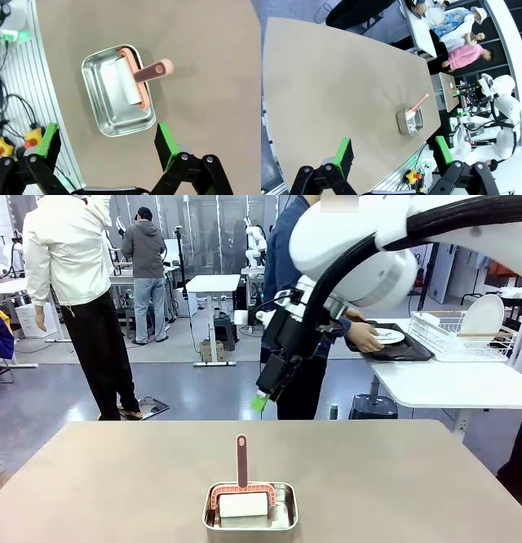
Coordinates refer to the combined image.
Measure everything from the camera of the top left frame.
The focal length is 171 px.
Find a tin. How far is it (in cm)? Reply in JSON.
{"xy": [117, 92], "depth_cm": 40.7}
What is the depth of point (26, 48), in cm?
63.6
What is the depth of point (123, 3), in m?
0.392
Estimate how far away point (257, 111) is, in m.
0.325
